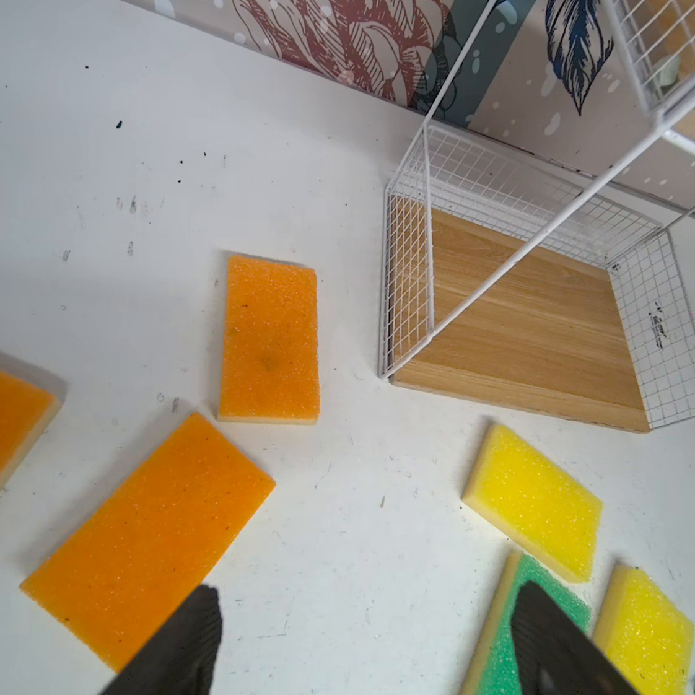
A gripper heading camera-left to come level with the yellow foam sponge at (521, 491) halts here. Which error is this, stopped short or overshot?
overshot
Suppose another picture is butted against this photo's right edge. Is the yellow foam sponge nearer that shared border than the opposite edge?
yes
